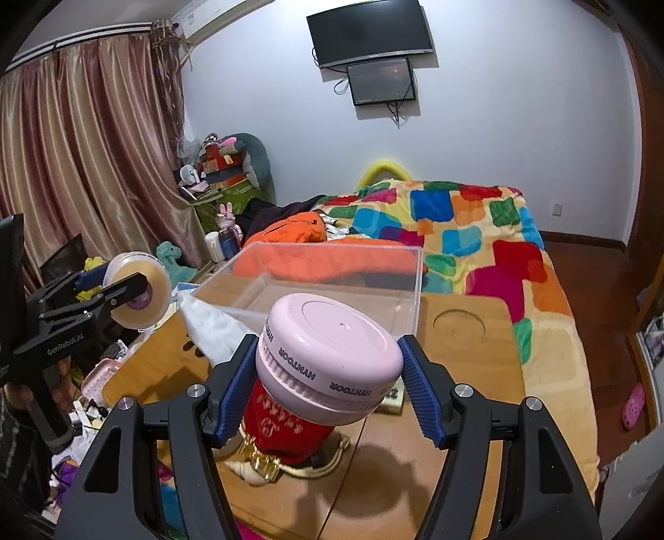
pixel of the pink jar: (330, 359)
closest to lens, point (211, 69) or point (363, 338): point (363, 338)
